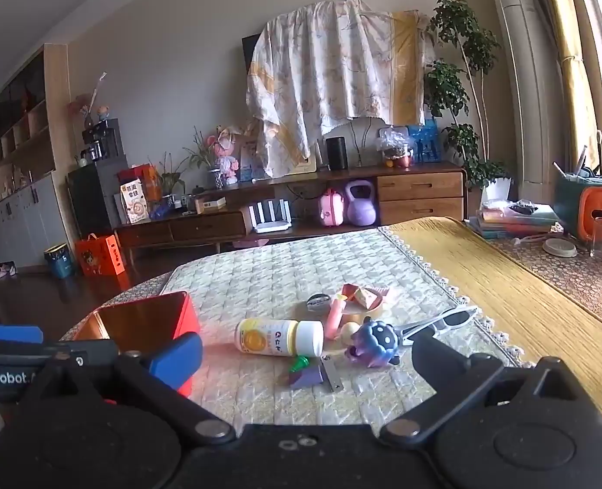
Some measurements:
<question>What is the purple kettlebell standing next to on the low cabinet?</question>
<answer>A pink bag-like item</answer>
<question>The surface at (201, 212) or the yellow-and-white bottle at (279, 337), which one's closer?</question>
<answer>the yellow-and-white bottle at (279, 337)</answer>
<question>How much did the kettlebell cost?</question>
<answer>The photo doesn't show what the kettlebell cost.</answer>
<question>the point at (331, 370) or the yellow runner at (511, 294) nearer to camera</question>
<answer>the point at (331, 370)</answer>
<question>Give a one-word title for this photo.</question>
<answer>Tabletop</answer>
